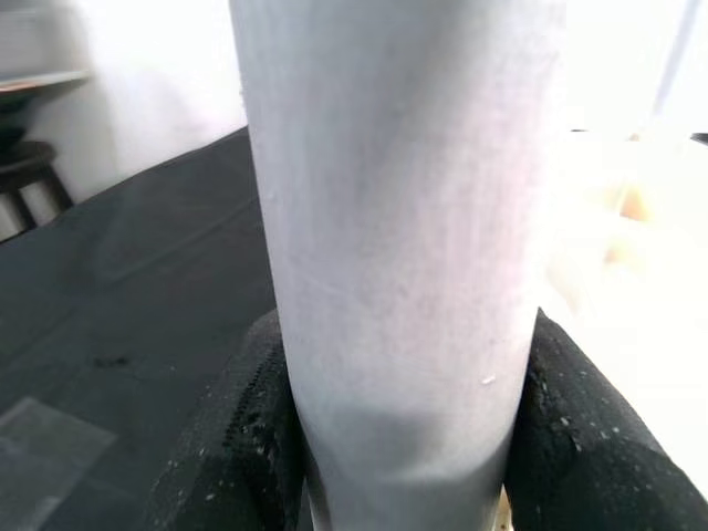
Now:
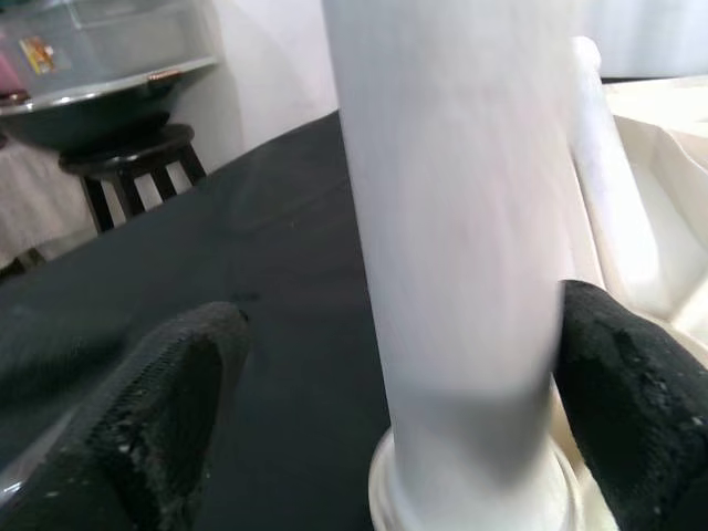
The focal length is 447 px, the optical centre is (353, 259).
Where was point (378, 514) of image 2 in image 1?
out of view
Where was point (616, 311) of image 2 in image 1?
on the gripper
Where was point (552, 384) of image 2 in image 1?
on the gripper
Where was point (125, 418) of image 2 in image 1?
on the gripper
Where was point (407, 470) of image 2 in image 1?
out of view
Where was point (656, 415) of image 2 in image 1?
on the gripper
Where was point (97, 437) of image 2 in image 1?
on the gripper
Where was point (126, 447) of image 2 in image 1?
on the gripper
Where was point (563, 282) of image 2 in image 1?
on the gripper
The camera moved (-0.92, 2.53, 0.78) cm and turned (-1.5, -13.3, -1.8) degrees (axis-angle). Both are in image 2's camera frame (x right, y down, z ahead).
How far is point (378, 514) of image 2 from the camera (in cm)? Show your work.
Same point in image 1: out of view, so can't triangulate
Depth by eye ≈ 11.5 cm
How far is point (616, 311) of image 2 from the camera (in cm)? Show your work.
Same point in image 1: it moves with the camera, so can't triangulate
Depth by eye ≈ 7.7 cm
